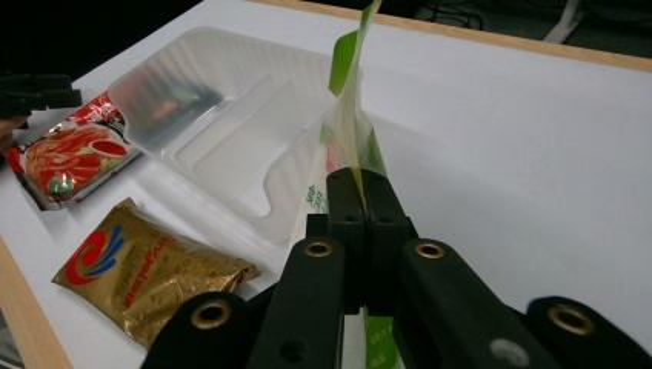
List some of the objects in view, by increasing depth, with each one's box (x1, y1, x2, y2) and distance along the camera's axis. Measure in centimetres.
1. gold food packet: [52, 198, 260, 349], 26.4 cm
2. clear plastic tray: [109, 28, 334, 241], 31.3 cm

